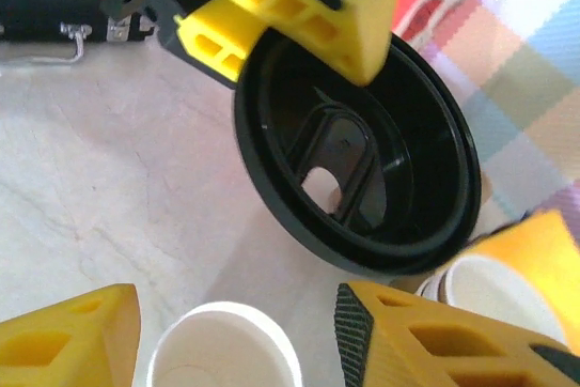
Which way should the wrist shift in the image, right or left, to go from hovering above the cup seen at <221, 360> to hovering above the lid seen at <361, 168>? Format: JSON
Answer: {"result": "right"}
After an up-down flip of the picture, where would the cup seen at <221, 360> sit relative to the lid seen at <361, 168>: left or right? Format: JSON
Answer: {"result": "left"}
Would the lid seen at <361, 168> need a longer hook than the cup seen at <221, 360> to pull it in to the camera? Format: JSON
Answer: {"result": "no"}
